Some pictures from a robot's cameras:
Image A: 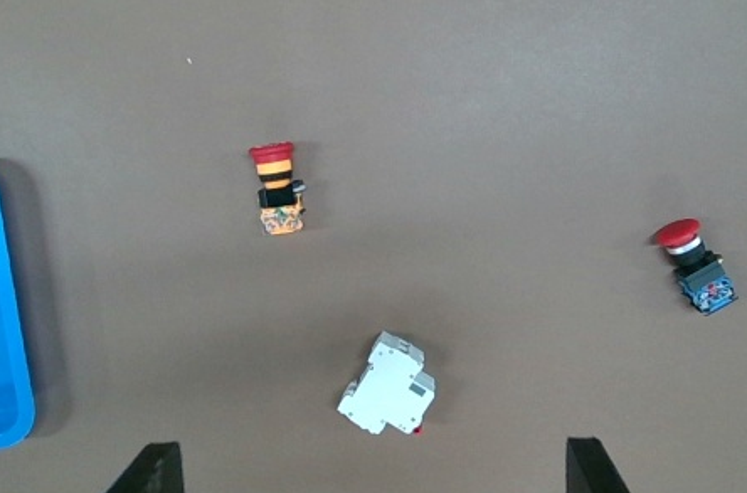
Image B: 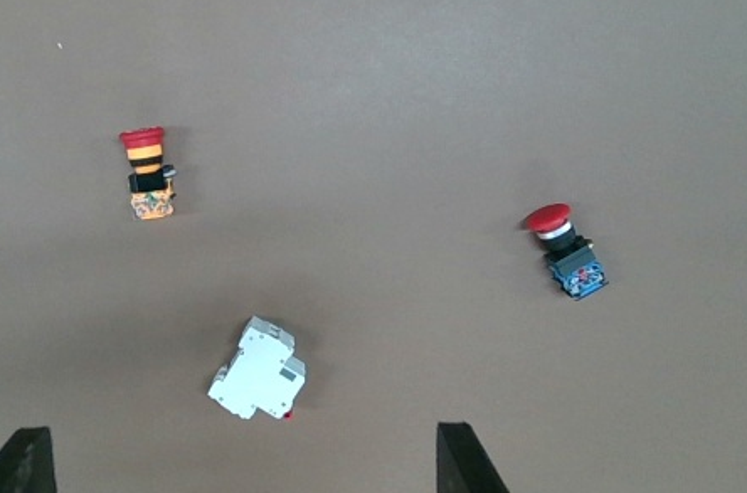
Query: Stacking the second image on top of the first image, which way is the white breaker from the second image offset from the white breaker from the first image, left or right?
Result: Left.
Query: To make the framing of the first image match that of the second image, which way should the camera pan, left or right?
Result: Right.
